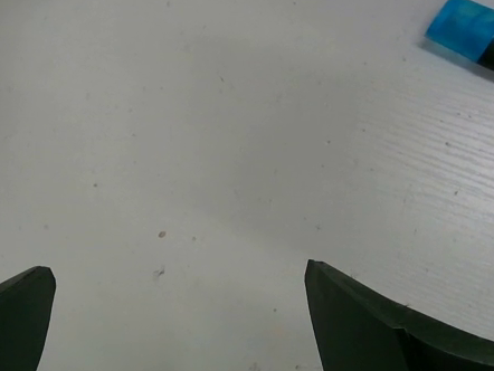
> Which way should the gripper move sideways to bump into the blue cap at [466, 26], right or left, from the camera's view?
right
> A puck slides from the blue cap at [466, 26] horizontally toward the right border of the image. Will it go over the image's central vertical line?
no
